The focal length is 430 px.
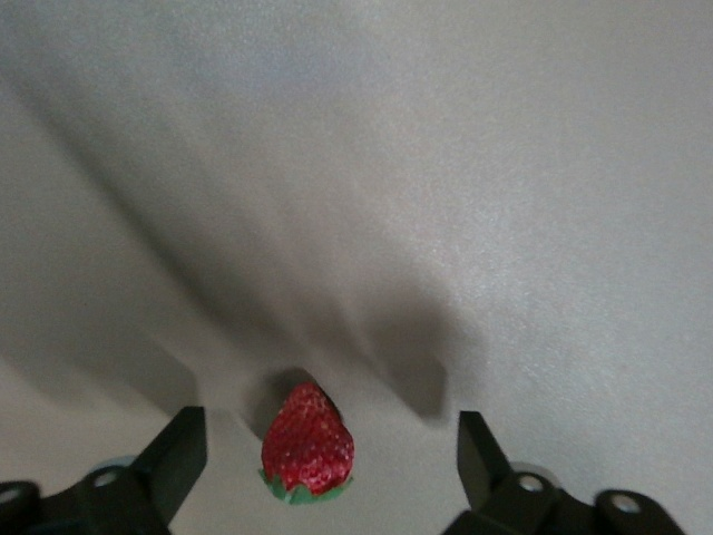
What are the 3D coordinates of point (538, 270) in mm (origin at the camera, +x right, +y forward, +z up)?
(60, 144, 1)

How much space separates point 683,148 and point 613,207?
2.7cm

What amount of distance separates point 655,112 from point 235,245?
0.137m

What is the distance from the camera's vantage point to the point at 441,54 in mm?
126

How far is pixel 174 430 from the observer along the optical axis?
13.0 cm

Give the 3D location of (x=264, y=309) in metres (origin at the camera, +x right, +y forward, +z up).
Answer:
(-0.032, 0.144, -0.012)

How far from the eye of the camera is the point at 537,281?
0.145m

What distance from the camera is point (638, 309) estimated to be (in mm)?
149

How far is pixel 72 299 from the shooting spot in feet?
0.464

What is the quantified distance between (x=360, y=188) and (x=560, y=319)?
82mm

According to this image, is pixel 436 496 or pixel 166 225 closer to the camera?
pixel 166 225

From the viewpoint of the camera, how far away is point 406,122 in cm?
13.0

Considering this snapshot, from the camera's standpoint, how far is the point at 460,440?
0.145 metres

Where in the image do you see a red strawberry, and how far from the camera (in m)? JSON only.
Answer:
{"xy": [309, 445], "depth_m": 0.130}

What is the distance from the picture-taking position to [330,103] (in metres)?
0.128

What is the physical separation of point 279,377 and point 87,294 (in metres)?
0.069

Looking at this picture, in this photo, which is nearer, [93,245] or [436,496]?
[93,245]
